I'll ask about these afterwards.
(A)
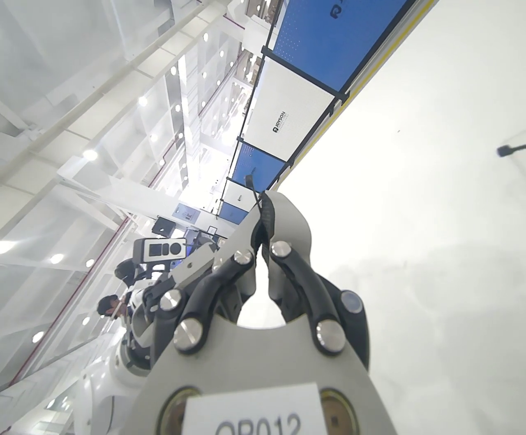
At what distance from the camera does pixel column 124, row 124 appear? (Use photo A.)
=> 17.4 feet.
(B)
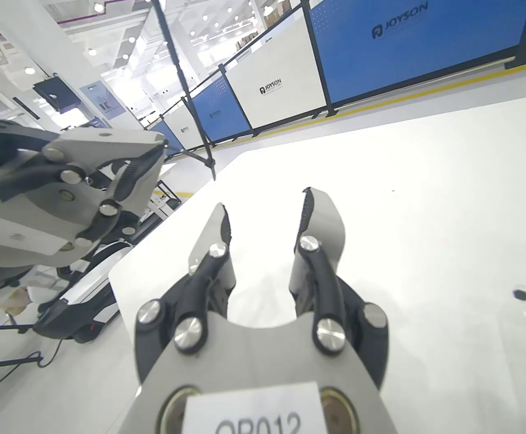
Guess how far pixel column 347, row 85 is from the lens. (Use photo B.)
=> 6.8 feet.
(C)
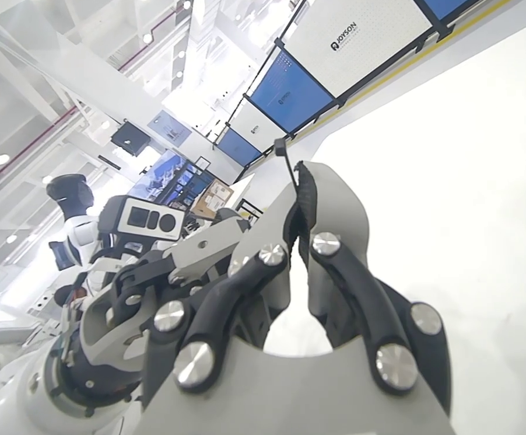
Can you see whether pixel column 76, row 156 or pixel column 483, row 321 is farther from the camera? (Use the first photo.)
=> Pixel column 76, row 156.
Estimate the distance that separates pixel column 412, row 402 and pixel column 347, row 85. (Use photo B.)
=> 8.5 feet.
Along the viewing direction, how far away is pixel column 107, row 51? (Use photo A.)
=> 14.1 feet.
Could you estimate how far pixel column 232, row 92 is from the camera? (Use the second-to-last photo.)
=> 9.3 feet.
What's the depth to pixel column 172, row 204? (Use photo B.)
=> 7.9 feet.
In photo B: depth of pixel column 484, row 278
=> 0.5 feet.
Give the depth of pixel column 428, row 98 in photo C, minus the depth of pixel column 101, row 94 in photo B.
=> -11.9 feet.
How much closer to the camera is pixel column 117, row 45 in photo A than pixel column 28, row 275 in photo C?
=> 7.3 feet.
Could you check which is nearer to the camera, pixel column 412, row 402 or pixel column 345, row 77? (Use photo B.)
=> Pixel column 412, row 402.
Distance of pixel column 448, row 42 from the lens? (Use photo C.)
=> 5.4 feet.
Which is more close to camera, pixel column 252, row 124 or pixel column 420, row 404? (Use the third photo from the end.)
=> Pixel column 420, row 404.
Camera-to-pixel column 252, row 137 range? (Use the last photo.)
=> 16.2 feet.
